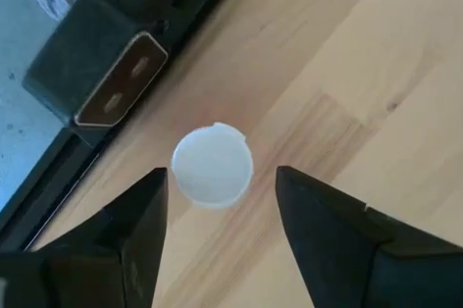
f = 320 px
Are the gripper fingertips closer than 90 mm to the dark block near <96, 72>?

yes

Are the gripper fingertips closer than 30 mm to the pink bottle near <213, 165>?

yes

